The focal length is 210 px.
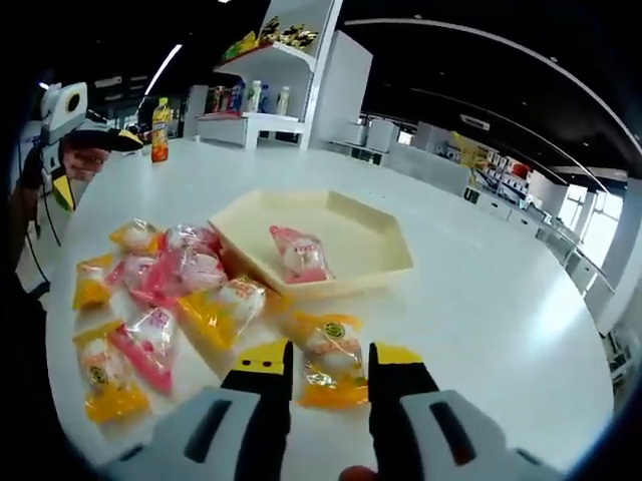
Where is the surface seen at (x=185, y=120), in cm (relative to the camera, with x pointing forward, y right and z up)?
(423.2, -415.1, 343.3)

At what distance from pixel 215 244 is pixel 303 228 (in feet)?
0.357

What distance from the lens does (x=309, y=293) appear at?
138 mm

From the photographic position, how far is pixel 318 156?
86.0cm

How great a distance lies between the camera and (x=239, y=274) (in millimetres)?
150

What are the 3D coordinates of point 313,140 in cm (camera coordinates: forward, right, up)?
(244.7, -21.5, 126.1)

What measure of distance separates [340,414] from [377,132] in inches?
101.80

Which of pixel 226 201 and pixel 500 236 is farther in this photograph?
pixel 500 236

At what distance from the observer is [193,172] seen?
1.343 feet

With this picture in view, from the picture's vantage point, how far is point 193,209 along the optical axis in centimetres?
25.0

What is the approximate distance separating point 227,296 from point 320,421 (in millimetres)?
94

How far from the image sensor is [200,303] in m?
0.111

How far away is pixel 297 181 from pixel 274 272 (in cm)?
31.3

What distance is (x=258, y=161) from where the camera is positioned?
0.588m

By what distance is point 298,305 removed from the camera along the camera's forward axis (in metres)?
0.153

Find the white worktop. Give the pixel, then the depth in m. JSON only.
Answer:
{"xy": [482, 282], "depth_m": 0.232}

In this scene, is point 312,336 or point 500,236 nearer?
point 312,336

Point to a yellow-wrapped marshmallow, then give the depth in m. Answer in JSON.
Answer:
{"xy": [331, 353], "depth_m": 0.104}

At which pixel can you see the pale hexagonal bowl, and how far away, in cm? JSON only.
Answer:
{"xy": [376, 246], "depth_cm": 24.3}
